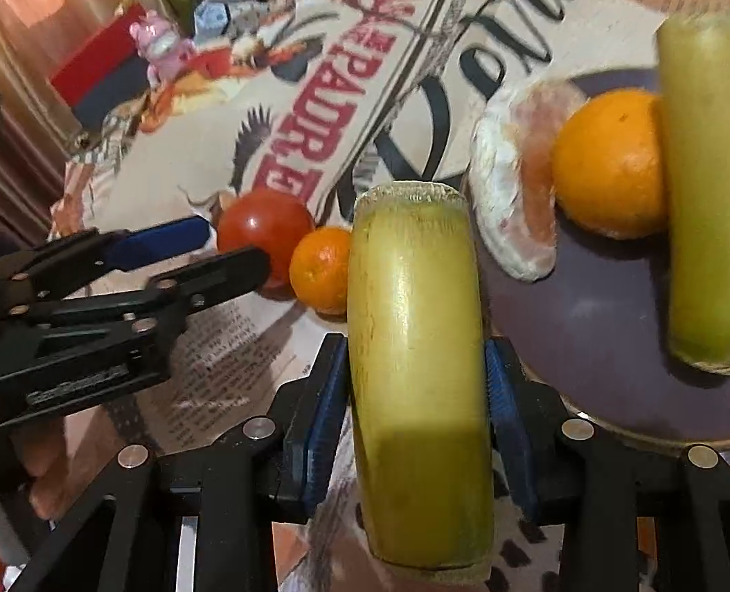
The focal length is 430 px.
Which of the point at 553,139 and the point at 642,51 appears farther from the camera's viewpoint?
the point at 642,51

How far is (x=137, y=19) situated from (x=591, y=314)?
994 millimetres

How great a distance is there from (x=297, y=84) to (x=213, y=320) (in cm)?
16.4

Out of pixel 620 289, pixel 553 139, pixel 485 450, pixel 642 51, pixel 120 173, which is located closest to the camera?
pixel 485 450

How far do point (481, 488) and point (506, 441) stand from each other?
1.9 centimetres

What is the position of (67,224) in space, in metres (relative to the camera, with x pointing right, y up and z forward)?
(-0.409, 0.081, 0.475)

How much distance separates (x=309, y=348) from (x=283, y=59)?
0.208m

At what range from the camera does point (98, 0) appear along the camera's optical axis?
1.049 metres

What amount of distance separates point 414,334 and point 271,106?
0.722 ft

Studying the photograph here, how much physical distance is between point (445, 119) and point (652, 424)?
0.586 ft

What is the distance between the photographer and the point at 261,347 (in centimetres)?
19.9

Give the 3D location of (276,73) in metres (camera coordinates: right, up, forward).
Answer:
(-0.065, 0.151, 0.264)

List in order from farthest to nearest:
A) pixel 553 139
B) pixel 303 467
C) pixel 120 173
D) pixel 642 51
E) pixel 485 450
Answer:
pixel 120 173 → pixel 642 51 → pixel 553 139 → pixel 485 450 → pixel 303 467

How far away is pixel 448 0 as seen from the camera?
27.7 centimetres

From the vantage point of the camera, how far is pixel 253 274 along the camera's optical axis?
0.170 m

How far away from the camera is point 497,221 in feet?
0.509

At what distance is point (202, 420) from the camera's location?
0.588ft

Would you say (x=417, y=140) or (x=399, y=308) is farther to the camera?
(x=417, y=140)

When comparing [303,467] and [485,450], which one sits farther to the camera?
[485,450]

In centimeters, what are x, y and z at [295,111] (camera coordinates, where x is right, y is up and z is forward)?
(-4.5, 11.1, 24.3)

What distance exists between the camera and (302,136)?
0.242 meters

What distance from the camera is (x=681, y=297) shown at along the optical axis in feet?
0.351

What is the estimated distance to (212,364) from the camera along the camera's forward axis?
194mm
